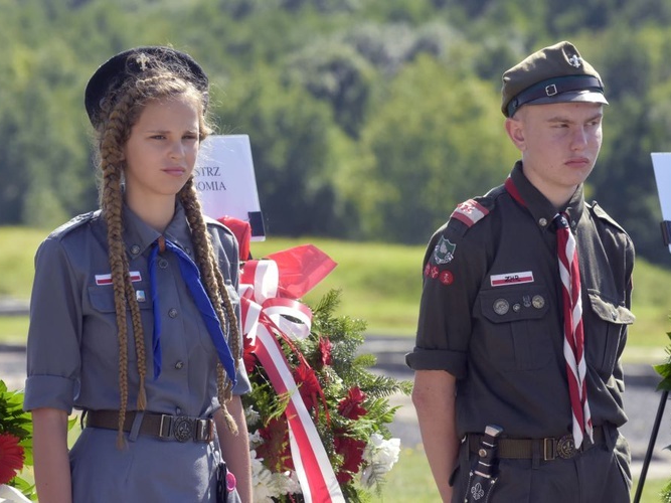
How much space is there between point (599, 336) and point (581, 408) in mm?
354

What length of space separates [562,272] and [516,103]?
578 millimetres

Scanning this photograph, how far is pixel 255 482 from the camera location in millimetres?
8788

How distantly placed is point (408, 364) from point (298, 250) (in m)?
2.38

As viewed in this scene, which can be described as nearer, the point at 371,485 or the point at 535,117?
the point at 535,117

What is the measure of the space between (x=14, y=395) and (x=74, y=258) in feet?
4.39

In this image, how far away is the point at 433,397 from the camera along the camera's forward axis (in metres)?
7.18

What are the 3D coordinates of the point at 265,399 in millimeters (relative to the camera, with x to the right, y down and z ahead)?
(-246, 518, 8835)

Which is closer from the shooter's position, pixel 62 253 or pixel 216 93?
pixel 62 253

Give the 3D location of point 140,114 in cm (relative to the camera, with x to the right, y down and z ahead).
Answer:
(-49, -35, 638)

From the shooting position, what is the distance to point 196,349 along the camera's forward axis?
630cm

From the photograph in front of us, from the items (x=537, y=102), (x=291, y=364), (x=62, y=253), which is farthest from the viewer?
(x=291, y=364)

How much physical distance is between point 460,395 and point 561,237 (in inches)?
21.1

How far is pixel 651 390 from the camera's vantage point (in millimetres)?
31998

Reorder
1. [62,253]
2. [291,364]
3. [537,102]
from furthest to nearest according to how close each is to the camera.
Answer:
[291,364]
[537,102]
[62,253]

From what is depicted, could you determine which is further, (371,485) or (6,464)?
(371,485)

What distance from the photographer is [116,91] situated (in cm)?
646

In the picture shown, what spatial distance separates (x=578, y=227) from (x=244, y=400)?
1.91 metres

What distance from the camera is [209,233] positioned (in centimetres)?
680

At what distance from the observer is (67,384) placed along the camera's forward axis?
6017 mm

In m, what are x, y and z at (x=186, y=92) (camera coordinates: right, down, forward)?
(-0.38, -0.41, 6.51)

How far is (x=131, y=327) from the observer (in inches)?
243

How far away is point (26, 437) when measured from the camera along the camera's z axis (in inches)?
291
